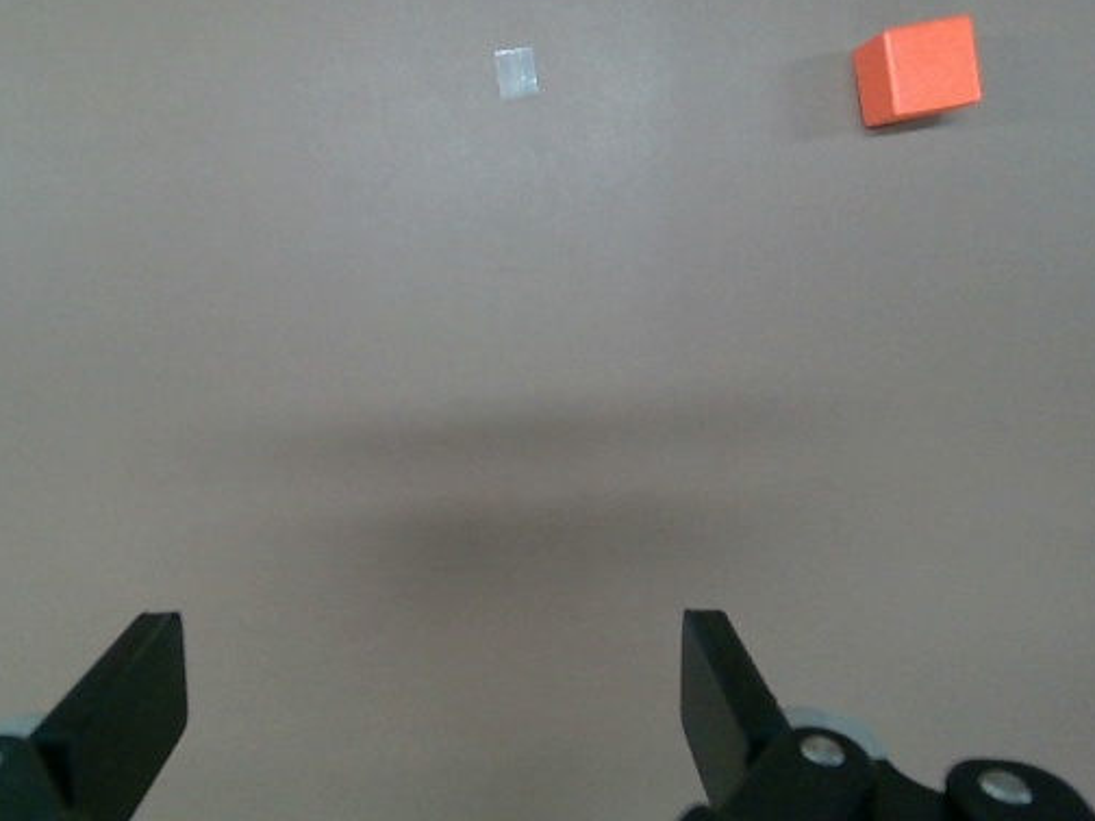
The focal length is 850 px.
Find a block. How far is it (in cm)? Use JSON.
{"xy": [920, 70], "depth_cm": 48.5}
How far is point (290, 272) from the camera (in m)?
0.55
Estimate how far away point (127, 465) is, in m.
0.56
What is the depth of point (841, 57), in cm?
52.2
